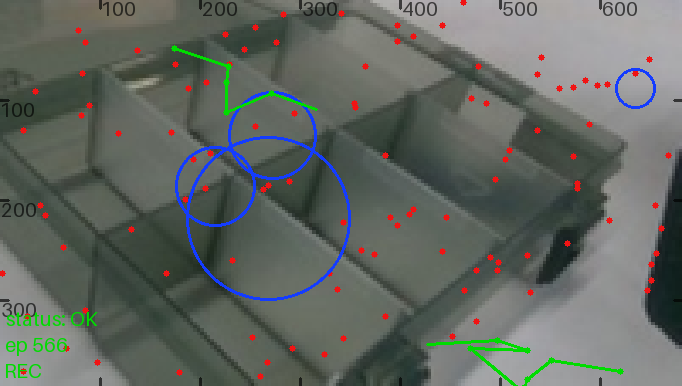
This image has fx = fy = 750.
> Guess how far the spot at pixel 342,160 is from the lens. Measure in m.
~0.249 m
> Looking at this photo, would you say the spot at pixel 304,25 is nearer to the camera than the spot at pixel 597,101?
yes
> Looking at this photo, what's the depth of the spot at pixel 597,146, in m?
~0.293 m
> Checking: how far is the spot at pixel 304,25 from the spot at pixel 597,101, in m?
~0.190 m
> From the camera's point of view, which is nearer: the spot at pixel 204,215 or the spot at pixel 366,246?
the spot at pixel 204,215
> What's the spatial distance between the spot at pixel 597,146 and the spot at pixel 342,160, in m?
~0.101 m
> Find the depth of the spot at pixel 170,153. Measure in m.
~0.226 m
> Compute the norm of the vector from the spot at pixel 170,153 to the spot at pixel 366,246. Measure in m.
~0.074 m
